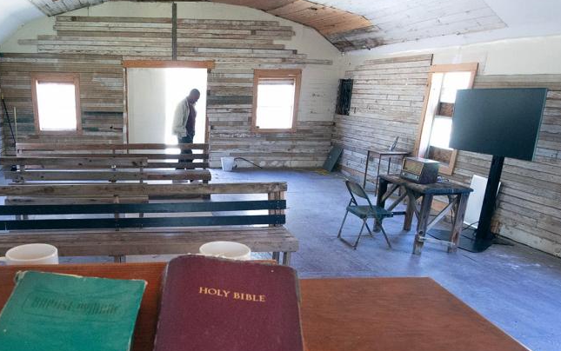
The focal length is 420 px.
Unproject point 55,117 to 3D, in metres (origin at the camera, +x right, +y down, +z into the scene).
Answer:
(-4.75, -1.25, 8.16)

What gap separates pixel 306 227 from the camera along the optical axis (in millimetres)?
5634

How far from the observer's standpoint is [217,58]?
352 inches

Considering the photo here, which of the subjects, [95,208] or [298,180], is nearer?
[95,208]

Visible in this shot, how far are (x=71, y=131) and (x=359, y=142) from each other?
233 inches

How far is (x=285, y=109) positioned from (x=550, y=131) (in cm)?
523

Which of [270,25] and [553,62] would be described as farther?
[270,25]

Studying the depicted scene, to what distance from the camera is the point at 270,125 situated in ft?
32.0

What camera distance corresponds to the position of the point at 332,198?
7.32 metres

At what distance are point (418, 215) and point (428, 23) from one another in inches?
117

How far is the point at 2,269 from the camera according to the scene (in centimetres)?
82

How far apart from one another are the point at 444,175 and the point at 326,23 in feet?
12.4

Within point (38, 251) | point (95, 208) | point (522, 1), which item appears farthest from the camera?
point (522, 1)

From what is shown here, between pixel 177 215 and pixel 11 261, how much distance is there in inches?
87.9

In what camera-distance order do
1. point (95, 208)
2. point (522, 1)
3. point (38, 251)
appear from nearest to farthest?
point (38, 251), point (95, 208), point (522, 1)

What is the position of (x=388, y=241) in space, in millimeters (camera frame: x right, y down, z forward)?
(1155, 788, 5142)

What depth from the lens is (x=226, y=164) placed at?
909cm

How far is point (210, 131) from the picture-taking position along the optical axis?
911 centimetres

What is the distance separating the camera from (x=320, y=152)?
1010cm

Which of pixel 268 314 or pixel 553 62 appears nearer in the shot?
pixel 268 314

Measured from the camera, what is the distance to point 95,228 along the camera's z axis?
300 centimetres

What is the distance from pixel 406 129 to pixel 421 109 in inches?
18.9

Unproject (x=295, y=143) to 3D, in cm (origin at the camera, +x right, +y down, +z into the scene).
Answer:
(20, -65, 984)
